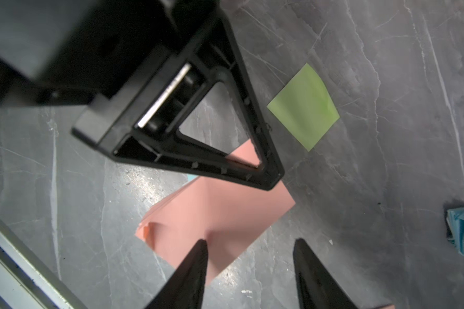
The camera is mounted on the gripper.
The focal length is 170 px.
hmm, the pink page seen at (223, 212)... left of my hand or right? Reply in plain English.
Left, that's it.

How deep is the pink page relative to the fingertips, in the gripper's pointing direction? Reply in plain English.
1.2 cm along the approach axis.

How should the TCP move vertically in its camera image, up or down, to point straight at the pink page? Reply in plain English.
Should be up.

